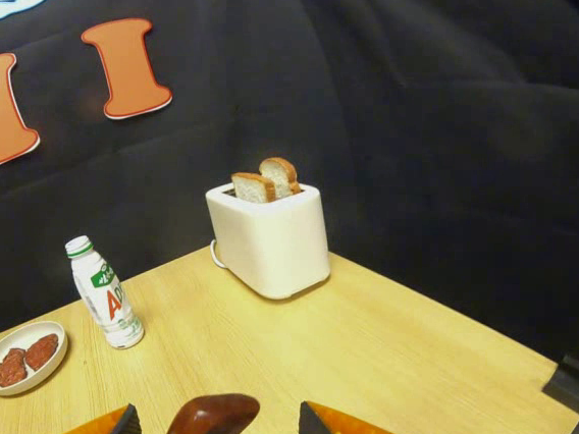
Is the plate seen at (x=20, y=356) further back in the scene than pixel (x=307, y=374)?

yes

